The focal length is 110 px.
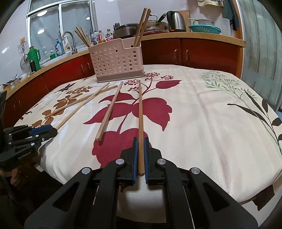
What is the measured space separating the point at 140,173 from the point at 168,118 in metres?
0.098

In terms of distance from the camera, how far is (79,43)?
118.9 centimetres

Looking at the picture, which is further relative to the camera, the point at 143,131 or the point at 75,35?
the point at 75,35

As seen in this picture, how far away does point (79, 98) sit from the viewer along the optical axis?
0.296 metres

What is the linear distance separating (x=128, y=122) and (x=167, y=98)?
9.5 cm

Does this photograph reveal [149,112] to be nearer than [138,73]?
Yes

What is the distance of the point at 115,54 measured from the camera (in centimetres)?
31.5

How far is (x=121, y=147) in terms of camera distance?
133 millimetres

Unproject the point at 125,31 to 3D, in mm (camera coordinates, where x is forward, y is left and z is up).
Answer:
(955, 170, 914)

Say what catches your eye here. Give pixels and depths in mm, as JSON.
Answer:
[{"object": "perforated holder", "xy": [117, 60], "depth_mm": 328}]

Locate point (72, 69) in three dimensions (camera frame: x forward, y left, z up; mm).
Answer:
(757, 604, 385)

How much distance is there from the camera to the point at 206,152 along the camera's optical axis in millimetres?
105

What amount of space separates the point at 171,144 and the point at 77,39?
1.831m

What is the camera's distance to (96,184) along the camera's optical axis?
6.3cm

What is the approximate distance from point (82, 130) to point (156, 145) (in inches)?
5.05

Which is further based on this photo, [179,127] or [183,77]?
[183,77]

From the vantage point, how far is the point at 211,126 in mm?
137

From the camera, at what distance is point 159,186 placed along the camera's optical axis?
8.6cm
